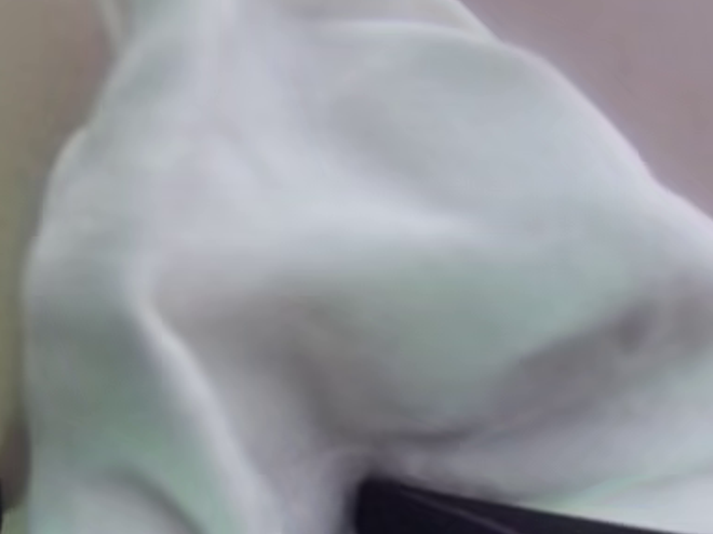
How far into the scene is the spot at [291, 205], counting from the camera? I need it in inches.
About 3.6 in.

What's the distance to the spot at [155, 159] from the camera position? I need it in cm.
About 8.4 cm.

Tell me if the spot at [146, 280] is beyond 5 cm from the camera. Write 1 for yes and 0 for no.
1

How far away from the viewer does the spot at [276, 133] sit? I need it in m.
About 0.091 m.

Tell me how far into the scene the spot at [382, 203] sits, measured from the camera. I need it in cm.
About 9.6 cm.

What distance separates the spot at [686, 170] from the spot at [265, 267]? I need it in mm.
About 109 mm.

